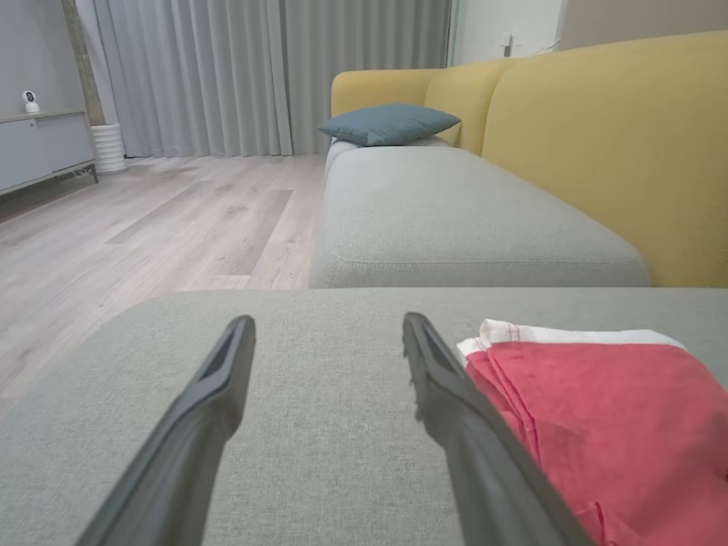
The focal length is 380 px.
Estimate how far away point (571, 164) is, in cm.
88.2
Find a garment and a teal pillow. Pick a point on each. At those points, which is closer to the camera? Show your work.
Garment: at (629, 424), depth ~ 18.0 cm
Teal pillow: at (393, 124), depth ~ 157.6 cm
Depths: 18.0 < 157.6
Answer: garment
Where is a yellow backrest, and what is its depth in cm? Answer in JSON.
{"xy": [659, 128], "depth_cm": 62.4}
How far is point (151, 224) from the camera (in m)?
1.844
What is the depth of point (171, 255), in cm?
148.6
